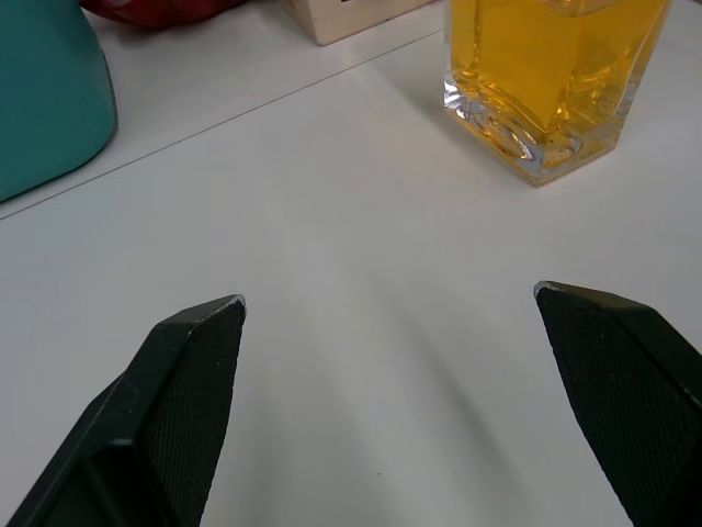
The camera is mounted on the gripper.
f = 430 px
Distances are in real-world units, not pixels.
Prompt: how far is it pixel column 377, row 342 to pixel column 378, row 346
Answer in a sentence.
Response: I get 0.2 cm.

Prompt: Along the viewing direction, how far away is pixel column 269, row 26? Tell me briefly.
Response: 38.7 cm from the camera.

Prompt: Need to know how much deeper pixel column 460, row 166 is than pixel column 377, row 342. Tell me briefly.
Response: Looks like 5.8 cm.

Prompt: From the camera's point of view, is pixel column 378, row 346 or pixel column 425, row 219 farther away? Answer in a sentence.
Response: Pixel column 425, row 219, it's more distant.

Prompt: Let me know the depth of pixel column 348, row 264. Tell me briefly.
Response: About 20.9 cm from the camera.

Prompt: Find the distance between pixel column 436, row 264 and the camera. Answer in a sentence.
Response: The depth is 20.0 cm.

Prompt: If I drew a straight line from pixel column 348, row 264 to pixel column 425, row 219, how long would it be? Tell me briefly.
Response: Roughly 4.6 cm in a straight line.

